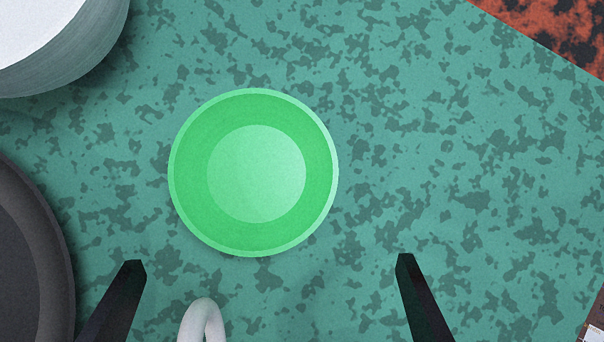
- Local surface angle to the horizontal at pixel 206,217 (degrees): 48
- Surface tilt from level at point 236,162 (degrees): 0
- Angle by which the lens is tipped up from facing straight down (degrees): 7
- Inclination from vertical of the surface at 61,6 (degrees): 90
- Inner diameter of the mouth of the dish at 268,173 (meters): 0.088
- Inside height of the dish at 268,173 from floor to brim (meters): 0.016
